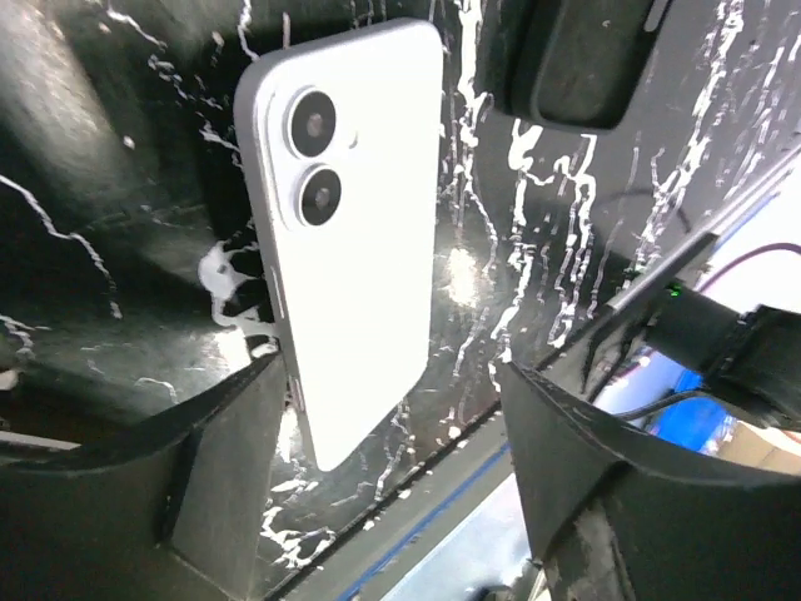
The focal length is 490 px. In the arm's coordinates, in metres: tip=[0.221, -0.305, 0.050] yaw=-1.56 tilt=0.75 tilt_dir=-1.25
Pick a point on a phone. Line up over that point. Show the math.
Phone: at (338, 112)
Where the gripper would land: (354, 334)
Offset right in the picture ≈ -0.005 m
Offset up in the picture ≈ 0.073 m
Picture right, in the arm's axes = (cos(yaw), sin(yaw)) = (cos(-1.56), sin(-1.56)) = (0.011, -1.000)
Picture up, in the arm's axes = (-sin(yaw), cos(yaw)) = (1.000, 0.011)
Move = offset right × picture right + offset up × picture up = -0.005 × (0.011, -1.000) + 0.073 × (1.000, 0.011) = (0.073, 0.006) m
Goal = tip + move = (0.221, -0.305) + (0.073, 0.006) = (0.294, -0.299) m
Distance to move = √(0.073² + 0.006²) = 0.073 m
Lined up before the move (within 0.02 m)? 0.073 ≥ 0.02, so no
